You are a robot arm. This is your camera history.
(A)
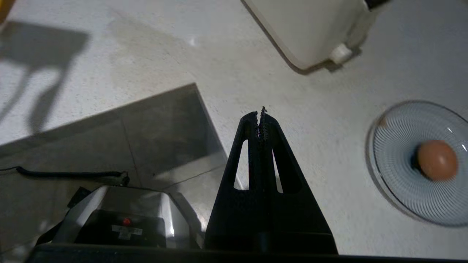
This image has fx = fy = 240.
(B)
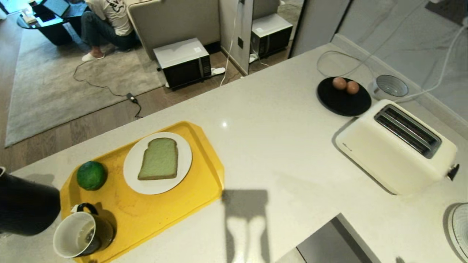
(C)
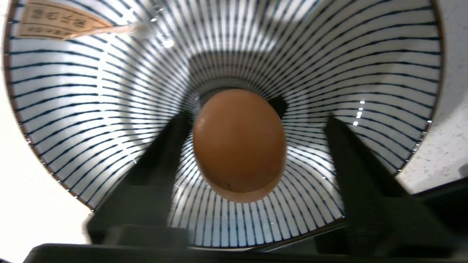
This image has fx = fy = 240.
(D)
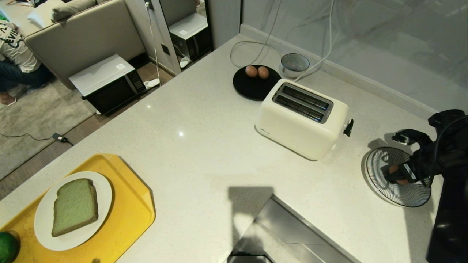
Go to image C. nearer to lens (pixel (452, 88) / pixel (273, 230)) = Pixel (452, 88).
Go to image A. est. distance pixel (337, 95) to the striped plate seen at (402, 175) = 145 mm.
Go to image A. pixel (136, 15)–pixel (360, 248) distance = 509 mm.
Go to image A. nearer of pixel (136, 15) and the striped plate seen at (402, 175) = The striped plate seen at (402, 175).
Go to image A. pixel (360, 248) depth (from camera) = 300 mm.
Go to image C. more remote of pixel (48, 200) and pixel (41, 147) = Pixel (48, 200).
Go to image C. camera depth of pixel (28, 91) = 112 mm.
